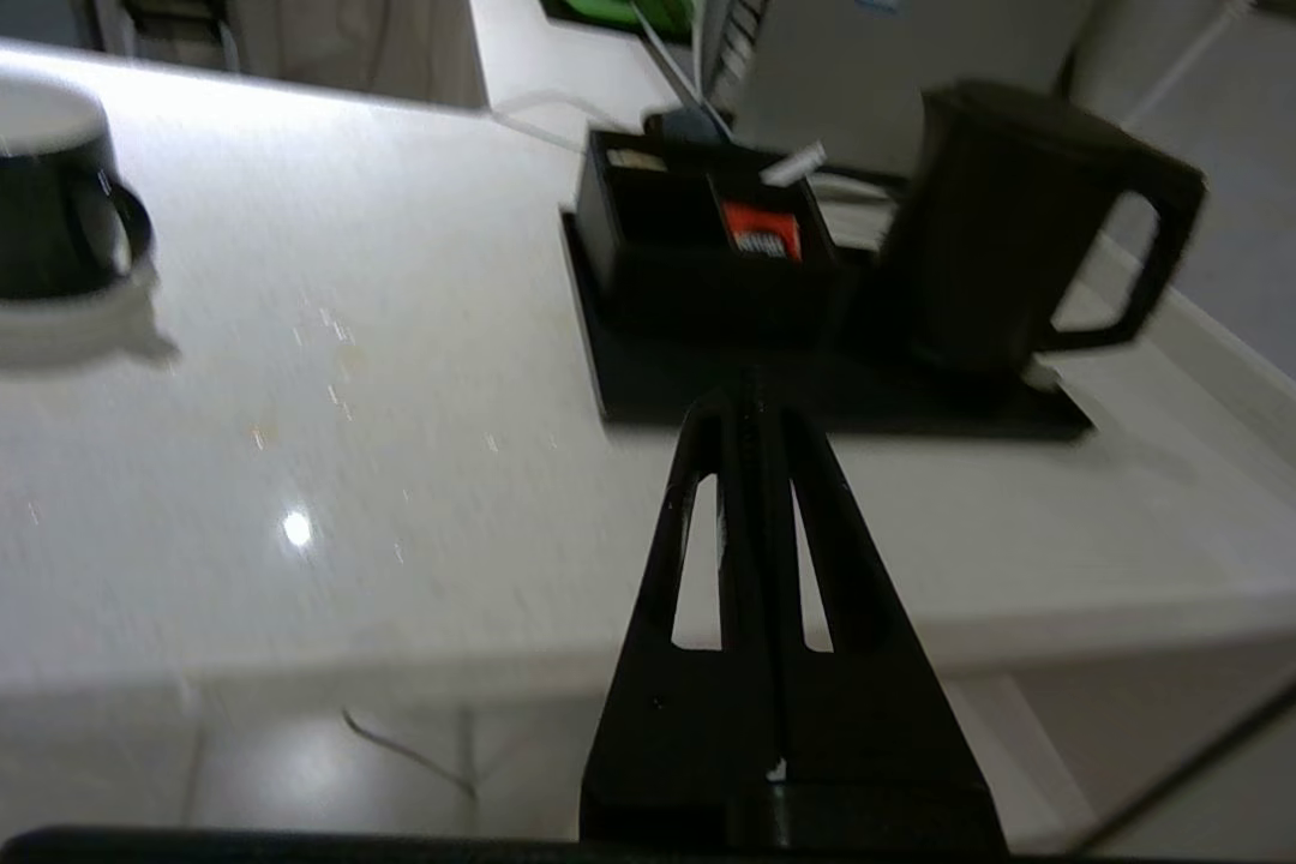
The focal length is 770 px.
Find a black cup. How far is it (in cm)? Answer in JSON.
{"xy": [15, 198], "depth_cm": 34.9}
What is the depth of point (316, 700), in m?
0.29
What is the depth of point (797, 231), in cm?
55.8
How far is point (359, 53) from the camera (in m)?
1.71
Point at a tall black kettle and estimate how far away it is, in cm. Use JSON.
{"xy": [1013, 227], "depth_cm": 46.4}
